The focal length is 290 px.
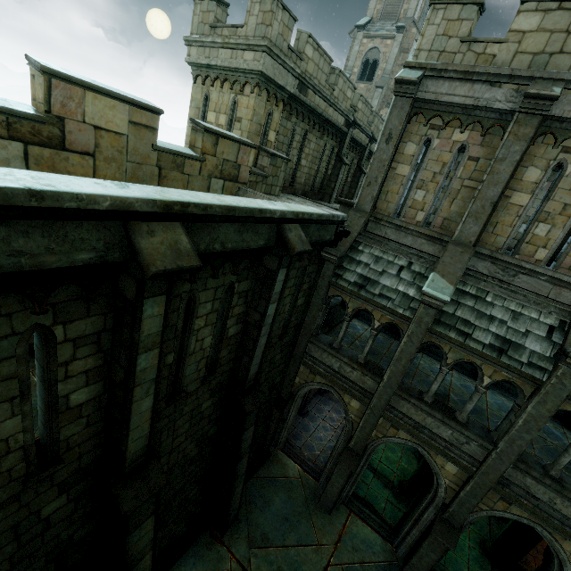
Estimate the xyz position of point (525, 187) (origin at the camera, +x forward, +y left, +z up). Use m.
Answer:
(7.51, -6.33, 2.57)

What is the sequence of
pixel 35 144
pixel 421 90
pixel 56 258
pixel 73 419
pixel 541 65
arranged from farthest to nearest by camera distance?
1. pixel 421 90
2. pixel 541 65
3. pixel 35 144
4. pixel 73 419
5. pixel 56 258

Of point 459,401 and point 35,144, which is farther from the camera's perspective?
point 459,401

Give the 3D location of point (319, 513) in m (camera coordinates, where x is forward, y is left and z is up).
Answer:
(10.70, -1.29, -8.54)

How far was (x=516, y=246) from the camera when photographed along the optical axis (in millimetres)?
7836

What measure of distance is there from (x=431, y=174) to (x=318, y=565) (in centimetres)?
1287

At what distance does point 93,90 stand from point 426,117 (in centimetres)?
844

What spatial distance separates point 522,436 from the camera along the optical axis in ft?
23.7

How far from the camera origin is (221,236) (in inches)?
190

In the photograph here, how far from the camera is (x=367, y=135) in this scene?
18281 millimetres

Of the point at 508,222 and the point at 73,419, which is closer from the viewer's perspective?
the point at 73,419

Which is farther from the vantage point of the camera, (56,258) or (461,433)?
(461,433)

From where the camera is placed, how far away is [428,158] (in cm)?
857

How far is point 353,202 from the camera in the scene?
1295 cm

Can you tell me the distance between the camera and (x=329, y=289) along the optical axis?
32.4 feet

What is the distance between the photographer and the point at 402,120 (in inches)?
337

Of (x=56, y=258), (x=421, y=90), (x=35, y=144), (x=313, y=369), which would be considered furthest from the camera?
(x=313, y=369)

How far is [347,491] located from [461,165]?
11885 mm

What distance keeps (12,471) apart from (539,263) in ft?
37.8

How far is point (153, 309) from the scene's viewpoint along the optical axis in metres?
4.00

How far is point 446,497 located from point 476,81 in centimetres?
1197

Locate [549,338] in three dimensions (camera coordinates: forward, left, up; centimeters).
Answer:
(721, -666, -134)

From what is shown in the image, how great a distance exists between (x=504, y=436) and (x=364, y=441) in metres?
4.01
